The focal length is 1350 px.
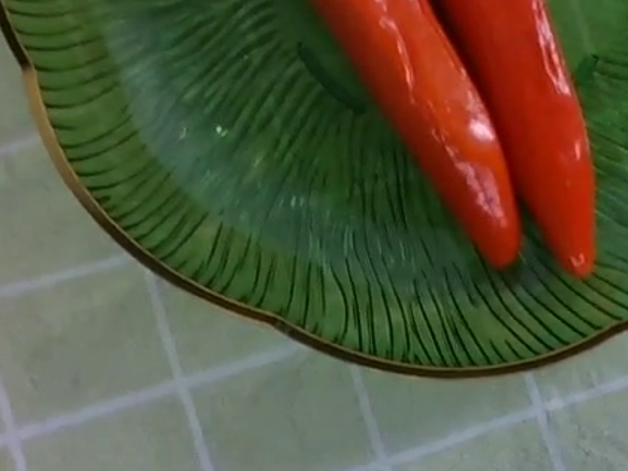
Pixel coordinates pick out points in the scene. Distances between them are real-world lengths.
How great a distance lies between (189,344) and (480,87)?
110 millimetres

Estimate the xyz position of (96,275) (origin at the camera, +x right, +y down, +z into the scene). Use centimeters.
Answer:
(-6.1, 1.2, 39.9)

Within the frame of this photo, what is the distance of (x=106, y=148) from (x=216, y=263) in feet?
0.140

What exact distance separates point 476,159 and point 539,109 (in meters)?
0.022

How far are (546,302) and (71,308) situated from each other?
0.442ft

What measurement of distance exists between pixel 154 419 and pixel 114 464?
16 mm

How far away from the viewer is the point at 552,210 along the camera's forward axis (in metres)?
0.373

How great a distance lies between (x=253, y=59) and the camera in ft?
1.313

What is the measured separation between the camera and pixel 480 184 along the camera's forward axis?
0.372 m

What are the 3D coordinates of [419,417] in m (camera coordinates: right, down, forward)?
(0.030, 0.052, 0.384)

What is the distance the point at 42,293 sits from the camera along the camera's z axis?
0.399m

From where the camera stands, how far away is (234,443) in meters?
0.388

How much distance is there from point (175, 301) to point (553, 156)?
11.6cm

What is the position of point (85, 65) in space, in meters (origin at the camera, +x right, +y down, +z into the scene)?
(-0.061, -0.046, 0.384)

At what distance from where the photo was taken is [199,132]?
1.288 feet

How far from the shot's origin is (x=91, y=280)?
1.308 ft

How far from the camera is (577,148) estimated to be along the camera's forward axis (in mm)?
373

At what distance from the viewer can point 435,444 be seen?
0.383 metres
